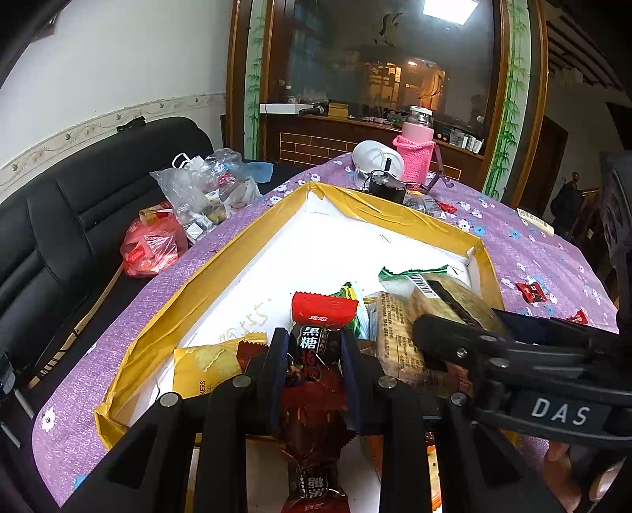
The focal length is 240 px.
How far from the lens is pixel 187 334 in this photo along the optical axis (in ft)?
0.51

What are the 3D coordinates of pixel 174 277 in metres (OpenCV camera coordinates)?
(-0.129, 0.004, 0.202)

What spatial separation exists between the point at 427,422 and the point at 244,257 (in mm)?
185

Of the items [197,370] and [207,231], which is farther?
[207,231]

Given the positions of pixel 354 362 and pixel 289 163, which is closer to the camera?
pixel 354 362

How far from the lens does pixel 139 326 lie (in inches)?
6.18

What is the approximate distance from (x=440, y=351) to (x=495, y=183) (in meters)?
1.48

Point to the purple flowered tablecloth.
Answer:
[525, 253]

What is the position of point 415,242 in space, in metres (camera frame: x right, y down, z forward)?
(0.126, -0.037, 0.277)

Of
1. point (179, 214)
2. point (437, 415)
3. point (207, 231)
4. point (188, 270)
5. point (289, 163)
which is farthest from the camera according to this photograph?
point (289, 163)

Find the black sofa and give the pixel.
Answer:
[59, 236]

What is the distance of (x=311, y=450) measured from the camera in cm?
9.0

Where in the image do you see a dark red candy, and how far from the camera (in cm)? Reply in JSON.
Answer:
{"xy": [316, 347], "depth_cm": 11.2}

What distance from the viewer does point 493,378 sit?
5.0cm

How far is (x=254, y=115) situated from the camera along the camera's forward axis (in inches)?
50.38

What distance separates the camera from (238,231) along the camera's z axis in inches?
10.37

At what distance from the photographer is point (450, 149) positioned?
3.032 ft

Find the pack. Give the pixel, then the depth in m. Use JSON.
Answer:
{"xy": [442, 296], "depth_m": 0.132}

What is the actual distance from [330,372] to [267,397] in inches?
1.65

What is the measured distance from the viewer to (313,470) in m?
0.09

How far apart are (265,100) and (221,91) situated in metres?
0.55
